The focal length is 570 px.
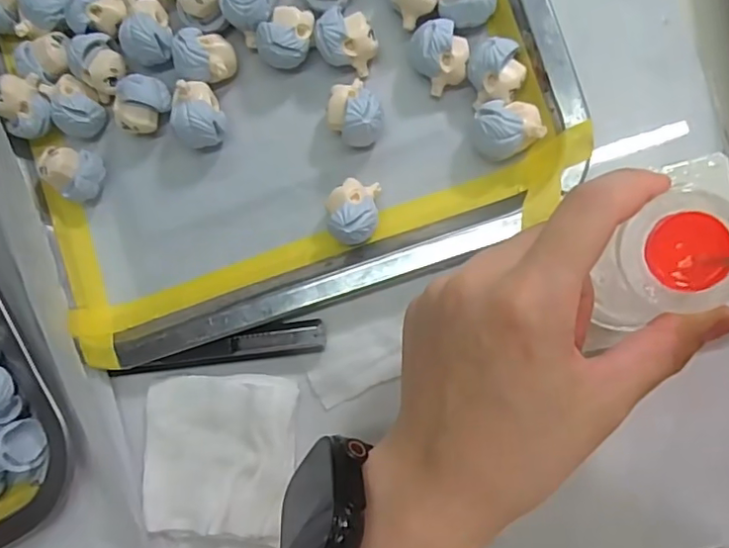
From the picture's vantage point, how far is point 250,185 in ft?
0.886

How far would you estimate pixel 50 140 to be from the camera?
28.4 centimetres

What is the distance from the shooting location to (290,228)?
26.8 centimetres

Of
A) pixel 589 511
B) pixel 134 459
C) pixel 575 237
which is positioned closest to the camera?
pixel 575 237

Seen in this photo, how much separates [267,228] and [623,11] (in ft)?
0.620

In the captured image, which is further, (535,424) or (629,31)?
(629,31)

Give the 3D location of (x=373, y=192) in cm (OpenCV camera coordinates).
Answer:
(0.4, -3.6, 25.3)

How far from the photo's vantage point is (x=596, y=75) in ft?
0.832

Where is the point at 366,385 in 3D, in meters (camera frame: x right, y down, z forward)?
(0.001, 0.052, 0.262)

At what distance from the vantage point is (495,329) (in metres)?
0.168

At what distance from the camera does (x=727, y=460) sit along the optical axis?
24.1cm

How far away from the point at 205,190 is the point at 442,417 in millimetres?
162

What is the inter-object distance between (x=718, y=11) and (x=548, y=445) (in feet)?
0.676

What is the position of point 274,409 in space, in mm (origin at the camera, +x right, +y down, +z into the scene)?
(-42, 62, 262)

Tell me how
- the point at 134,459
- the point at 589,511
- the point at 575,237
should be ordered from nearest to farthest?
the point at 575,237 < the point at 589,511 < the point at 134,459

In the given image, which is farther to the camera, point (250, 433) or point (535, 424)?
point (250, 433)

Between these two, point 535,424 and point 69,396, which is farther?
point 69,396

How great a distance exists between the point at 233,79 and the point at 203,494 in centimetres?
19.6

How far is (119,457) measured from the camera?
0.880 feet

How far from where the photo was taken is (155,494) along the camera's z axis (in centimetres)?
26.8

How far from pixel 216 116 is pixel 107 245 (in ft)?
0.288

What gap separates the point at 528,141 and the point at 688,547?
187 millimetres

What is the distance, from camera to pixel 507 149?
240 millimetres
